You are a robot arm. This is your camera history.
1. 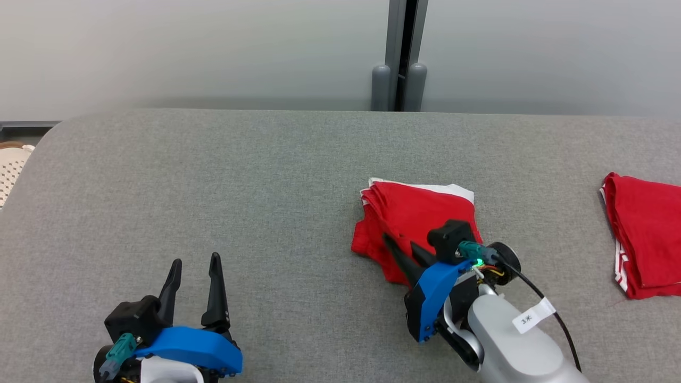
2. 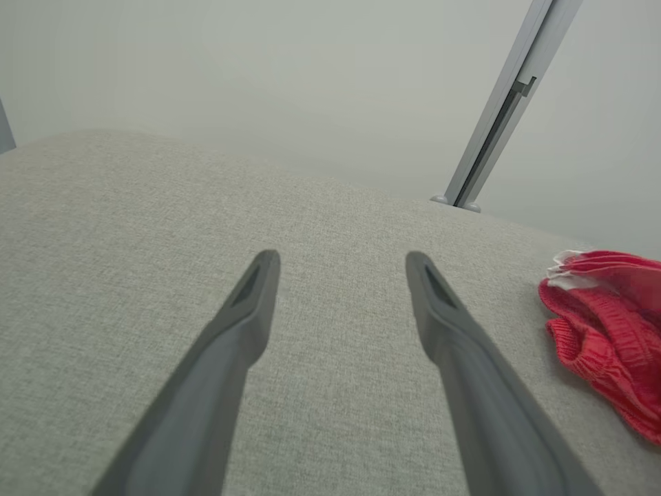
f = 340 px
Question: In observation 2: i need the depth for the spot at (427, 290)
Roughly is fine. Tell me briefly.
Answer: 84mm from the camera.

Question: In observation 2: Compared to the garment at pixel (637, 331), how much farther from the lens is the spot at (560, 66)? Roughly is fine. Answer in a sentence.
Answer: The spot at (560, 66) is 332mm farther back.

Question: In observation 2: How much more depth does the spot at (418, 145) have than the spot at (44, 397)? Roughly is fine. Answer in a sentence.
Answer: Depth difference is 480mm.

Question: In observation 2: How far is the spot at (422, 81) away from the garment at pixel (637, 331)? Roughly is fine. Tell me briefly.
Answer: Straight line: 515mm.

